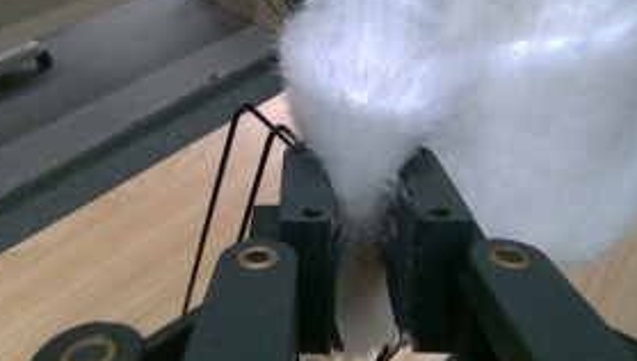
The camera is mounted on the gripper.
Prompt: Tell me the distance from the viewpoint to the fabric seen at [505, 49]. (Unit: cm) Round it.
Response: 10

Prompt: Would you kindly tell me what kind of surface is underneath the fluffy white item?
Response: A light wood-look surface

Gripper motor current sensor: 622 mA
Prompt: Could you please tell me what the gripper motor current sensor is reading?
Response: The gripper motor current sensor is reading 622 mA.

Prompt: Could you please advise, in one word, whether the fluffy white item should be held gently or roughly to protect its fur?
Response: Gently

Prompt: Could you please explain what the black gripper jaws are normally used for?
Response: They are normally used for grasping and holding objects.

